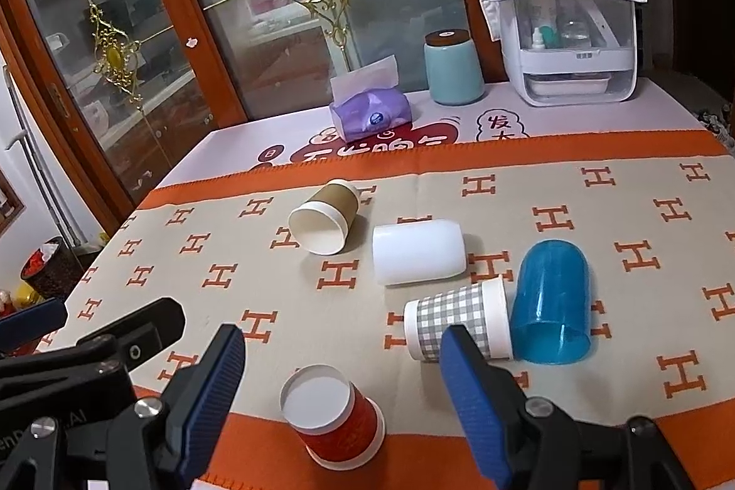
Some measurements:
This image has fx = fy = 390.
<question>Which horizontal direction in the image must a gripper holding the teal canister go to deliver it to the brown paper cup near 321,221, right or left?</question>
<answer>left</answer>
<question>If a printer prints this photo starting from its top edge, which of the blue plastic cup near 548,324 or the white cup near 415,250 gets printed first?</question>
<answer>the white cup</answer>
<question>If this photo were flipped top-to-bottom, would the purple tissue pack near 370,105 be to the left or right of the blue plastic cup near 548,324?</question>
<answer>left</answer>
<question>Assuming the lens faces south, is the white cup near 415,250 west or east of the blue plastic cup near 548,324?</question>
<answer>east</answer>
<question>Suppose a laser rangefinder on the camera measures both. Which reflection returns sooner, the blue plastic cup near 548,324 or the teal canister?</question>
<answer>the blue plastic cup</answer>
<question>If this photo were mirrored top-to-bottom, would the brown paper cup near 321,221 appear on the left or right of the teal canister?</question>
<answer>left</answer>
